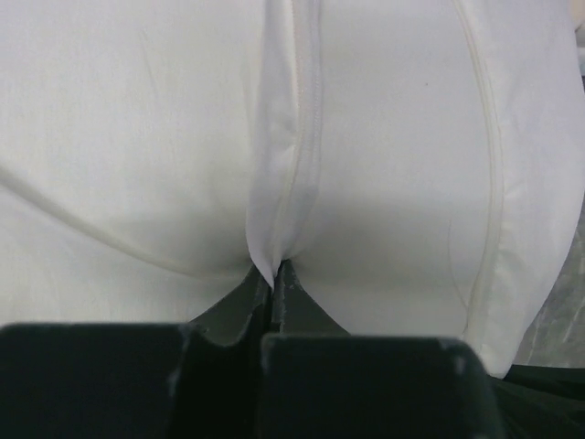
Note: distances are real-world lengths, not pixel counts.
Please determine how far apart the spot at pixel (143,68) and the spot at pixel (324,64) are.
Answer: Estimated: 7.7 cm.
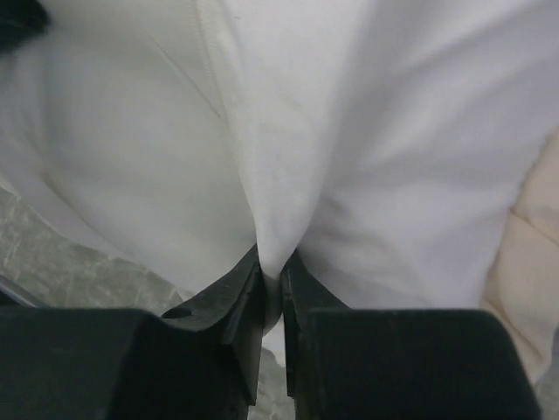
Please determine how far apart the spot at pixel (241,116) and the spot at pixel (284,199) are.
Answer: Estimated: 4.9 cm.
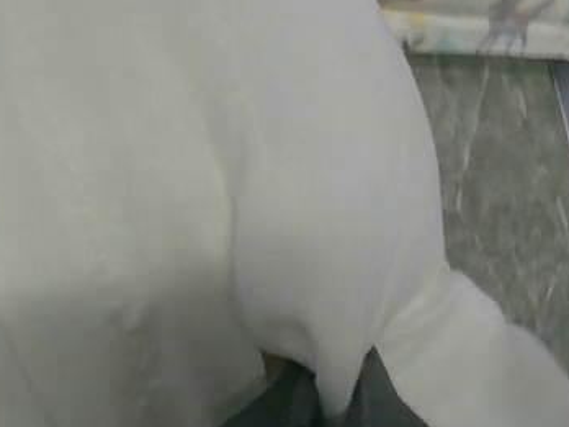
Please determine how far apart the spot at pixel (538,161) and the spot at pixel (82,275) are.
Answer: Estimated: 51.0 cm.
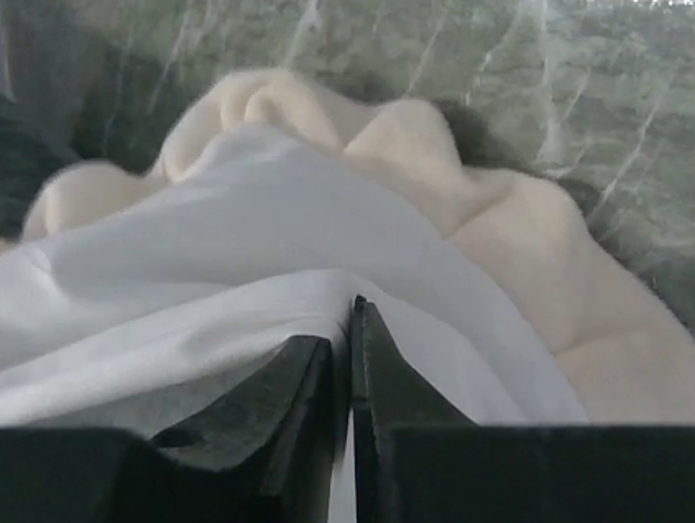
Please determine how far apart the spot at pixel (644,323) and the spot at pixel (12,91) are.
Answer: Estimated: 63.5 cm.
